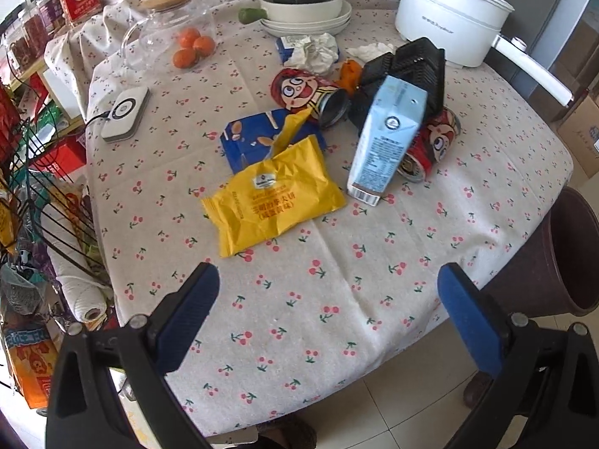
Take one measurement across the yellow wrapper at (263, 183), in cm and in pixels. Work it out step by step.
Actual size ≈ 11.8 cm
Edges: (205, 208), (323, 159)
Size in pixels = √((323 - 205)² + (208 - 159)²) = 128 px
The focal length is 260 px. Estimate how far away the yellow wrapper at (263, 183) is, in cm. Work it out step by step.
Distance from the camera = focal length · actual size / size in pixels = 260 · 11.8 / 128 = 24.0 cm
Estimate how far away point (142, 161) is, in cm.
25.4
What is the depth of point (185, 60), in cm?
32.6
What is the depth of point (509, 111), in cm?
39.7
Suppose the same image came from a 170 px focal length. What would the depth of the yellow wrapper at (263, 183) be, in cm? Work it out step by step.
Distance from the camera = focal length · actual size / size in pixels = 170 · 11.8 / 128 = 15.7 cm
